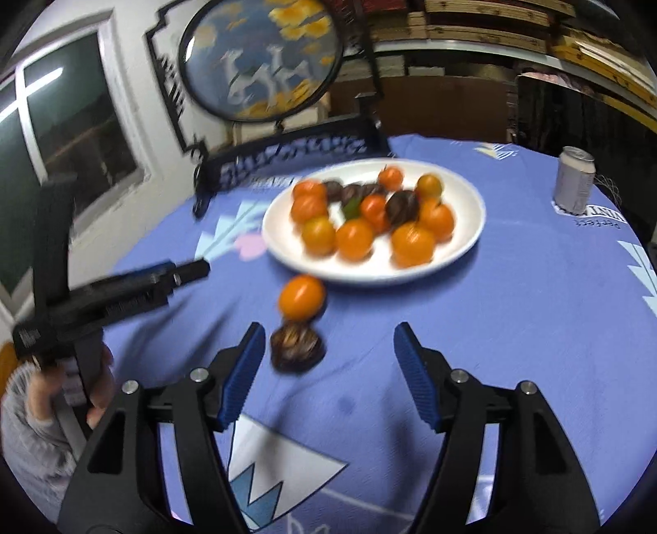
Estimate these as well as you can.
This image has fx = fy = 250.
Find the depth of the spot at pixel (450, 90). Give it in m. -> It's roughly 0.788 m from the lens.
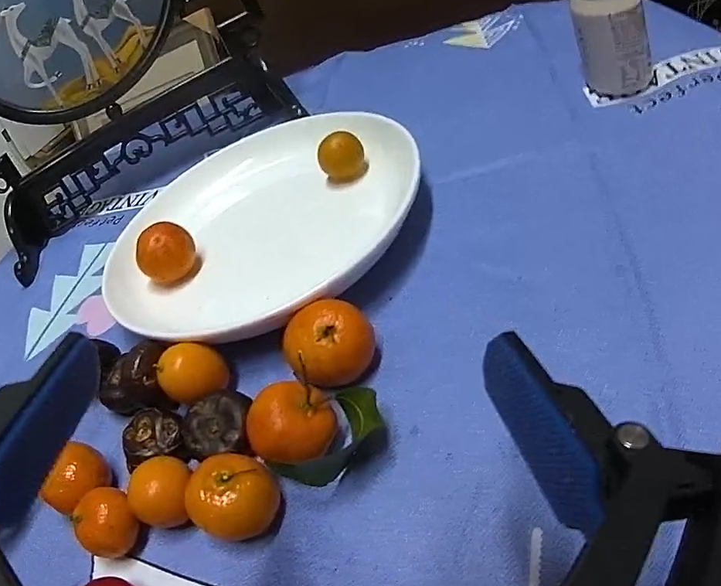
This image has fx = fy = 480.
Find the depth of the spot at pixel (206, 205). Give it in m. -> It's roughly 0.410 m from the lens.
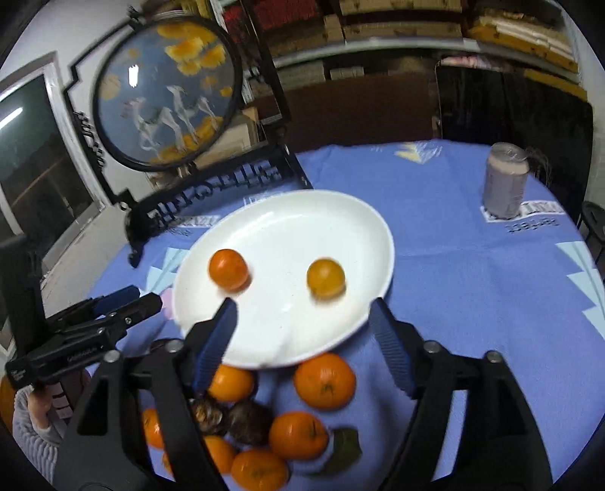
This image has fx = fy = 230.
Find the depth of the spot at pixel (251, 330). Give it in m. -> It's roughly 0.212 m from the lens.
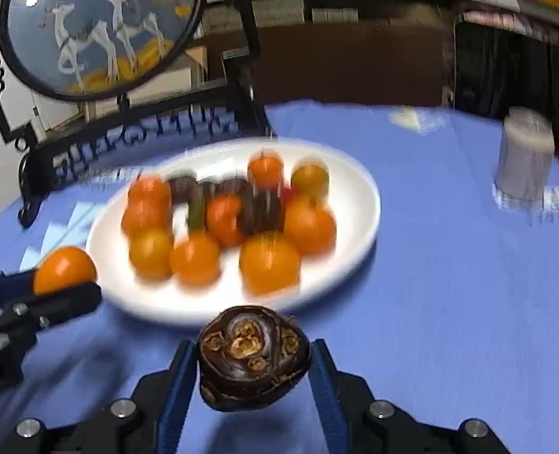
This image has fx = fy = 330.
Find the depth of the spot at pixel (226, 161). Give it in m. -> It's roughly 0.371 m from the lens.
